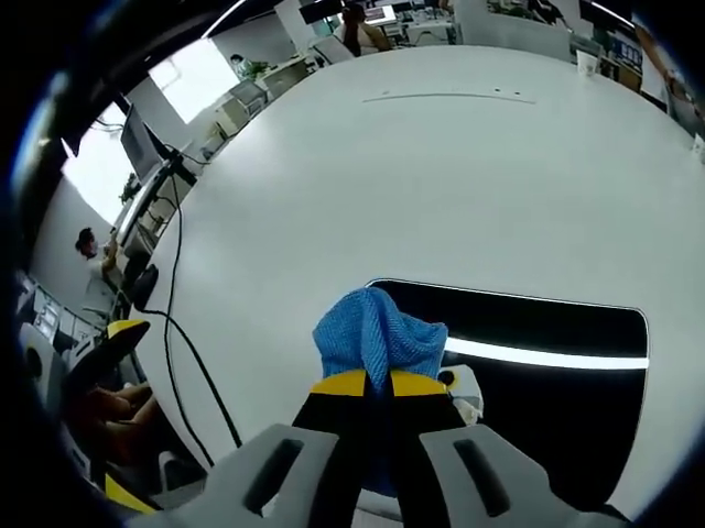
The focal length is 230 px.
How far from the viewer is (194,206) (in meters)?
0.40

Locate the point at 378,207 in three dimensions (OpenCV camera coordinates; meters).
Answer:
(0.012, -0.055, 0.207)

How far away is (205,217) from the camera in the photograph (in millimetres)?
336

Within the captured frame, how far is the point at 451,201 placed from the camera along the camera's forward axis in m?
0.18

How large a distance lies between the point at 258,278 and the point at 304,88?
2.474ft

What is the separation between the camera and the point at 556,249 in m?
0.13

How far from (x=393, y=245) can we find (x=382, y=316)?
7.8 cm

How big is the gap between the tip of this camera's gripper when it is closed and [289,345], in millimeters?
81

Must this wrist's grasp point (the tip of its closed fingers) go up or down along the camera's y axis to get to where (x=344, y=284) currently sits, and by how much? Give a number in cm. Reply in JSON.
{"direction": "up", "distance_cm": 4.3}

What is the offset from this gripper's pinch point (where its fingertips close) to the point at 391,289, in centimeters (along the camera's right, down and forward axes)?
(0.7, -4.0, 3.0)

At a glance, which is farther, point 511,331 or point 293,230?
point 293,230

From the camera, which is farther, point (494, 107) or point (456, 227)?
point (494, 107)

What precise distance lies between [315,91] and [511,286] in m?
0.69

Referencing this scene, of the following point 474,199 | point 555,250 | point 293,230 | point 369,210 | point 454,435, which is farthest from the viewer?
point 293,230

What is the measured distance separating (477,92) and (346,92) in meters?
0.29

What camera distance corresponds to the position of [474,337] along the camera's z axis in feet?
0.41

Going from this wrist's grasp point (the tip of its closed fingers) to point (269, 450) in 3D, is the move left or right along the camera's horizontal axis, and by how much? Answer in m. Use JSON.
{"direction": "left", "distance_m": 0.038}

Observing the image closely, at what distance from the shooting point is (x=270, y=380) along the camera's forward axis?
0.517 feet

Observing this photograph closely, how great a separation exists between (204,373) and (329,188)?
24.4 cm

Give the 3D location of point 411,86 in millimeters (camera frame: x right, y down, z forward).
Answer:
(92, -360, 348)

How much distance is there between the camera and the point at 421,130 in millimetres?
253

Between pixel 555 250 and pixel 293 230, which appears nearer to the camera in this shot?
pixel 555 250

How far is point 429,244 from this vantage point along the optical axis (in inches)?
6.77

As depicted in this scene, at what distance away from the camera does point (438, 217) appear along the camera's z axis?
0.18 metres

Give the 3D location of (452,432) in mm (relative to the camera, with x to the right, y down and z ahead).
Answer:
(28, 53, 57)

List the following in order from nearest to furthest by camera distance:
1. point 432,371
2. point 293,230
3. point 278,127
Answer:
1. point 432,371
2. point 293,230
3. point 278,127

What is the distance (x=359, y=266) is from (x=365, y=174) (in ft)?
0.38
